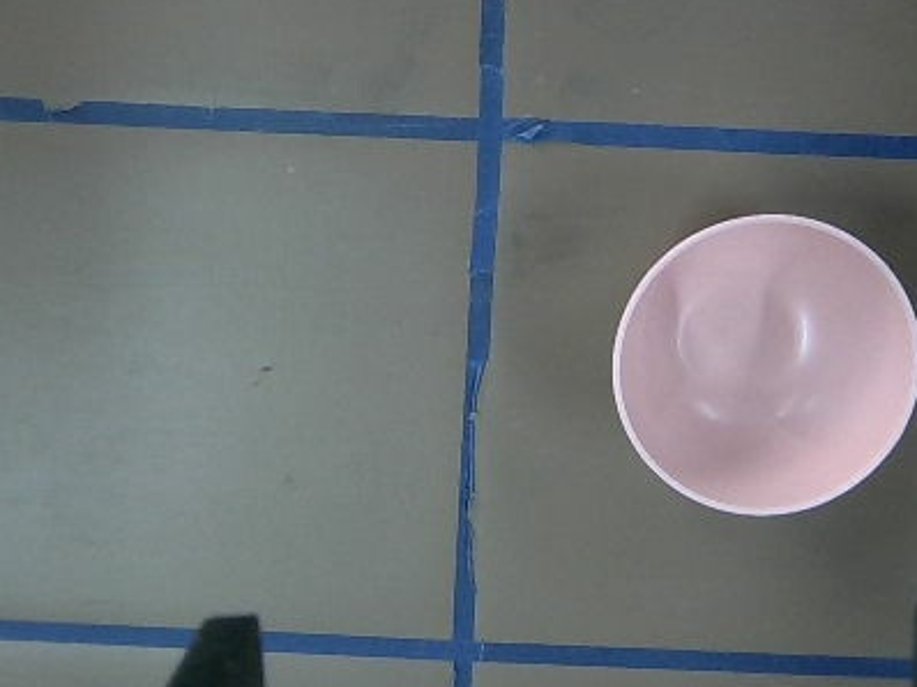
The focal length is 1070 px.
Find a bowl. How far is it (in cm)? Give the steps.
Pixel: (766, 372)
Edges: (767, 215), (767, 515)
Apparent size = 515 − 215 = 300 px
Real size ≈ 11.7 cm
Depth = focal length × real size / apparent size = 1070 × 11.7 / 300 = 41.7 cm
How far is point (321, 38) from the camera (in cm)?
43.9
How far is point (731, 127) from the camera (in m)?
0.45
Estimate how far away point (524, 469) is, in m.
0.47
